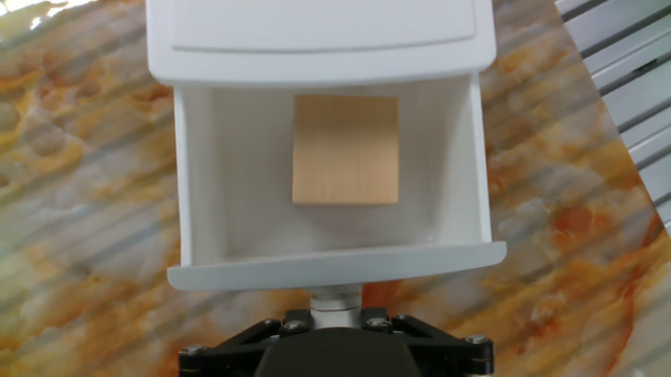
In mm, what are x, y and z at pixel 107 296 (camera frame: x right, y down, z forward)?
(-197, 86, 404)

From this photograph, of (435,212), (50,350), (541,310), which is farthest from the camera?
(541,310)

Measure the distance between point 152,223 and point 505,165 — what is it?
321 millimetres

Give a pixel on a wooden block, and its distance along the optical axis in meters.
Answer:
(344,149), 0.267 meters

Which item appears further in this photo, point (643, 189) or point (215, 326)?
point (643, 189)

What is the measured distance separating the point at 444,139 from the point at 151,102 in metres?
0.263

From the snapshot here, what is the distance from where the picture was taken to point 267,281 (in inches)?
8.65

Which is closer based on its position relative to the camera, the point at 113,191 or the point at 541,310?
the point at 113,191

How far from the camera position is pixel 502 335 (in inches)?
16.96

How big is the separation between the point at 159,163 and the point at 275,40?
9.04 inches

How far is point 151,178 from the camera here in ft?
1.352

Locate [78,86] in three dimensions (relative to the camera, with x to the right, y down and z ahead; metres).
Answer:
(-0.226, -0.094, 0.411)

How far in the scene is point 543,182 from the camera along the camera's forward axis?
44.3cm

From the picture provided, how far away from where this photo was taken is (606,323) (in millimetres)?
440

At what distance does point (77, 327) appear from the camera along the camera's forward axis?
40.0cm

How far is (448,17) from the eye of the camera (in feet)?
0.770

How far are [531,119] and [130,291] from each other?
39.1 cm

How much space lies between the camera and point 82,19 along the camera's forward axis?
0.415 m
